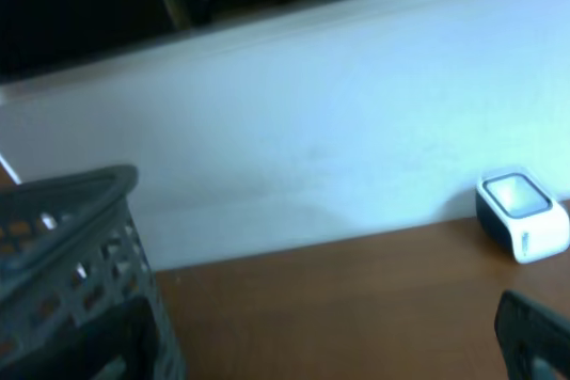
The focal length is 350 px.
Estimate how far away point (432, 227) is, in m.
0.618
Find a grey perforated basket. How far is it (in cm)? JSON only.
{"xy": [66, 263], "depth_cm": 25.0}
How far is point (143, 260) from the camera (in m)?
0.348
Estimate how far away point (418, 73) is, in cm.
52.6
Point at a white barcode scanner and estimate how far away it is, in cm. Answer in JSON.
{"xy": [522, 215], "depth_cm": 49.1}
